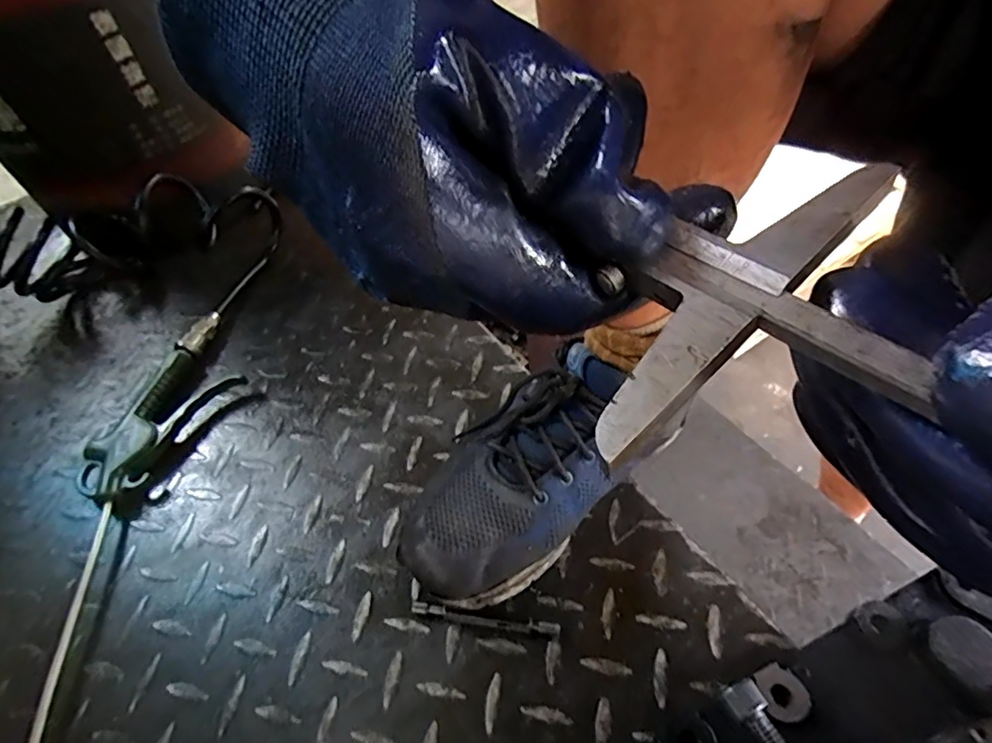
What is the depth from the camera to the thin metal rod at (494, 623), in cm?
33.5
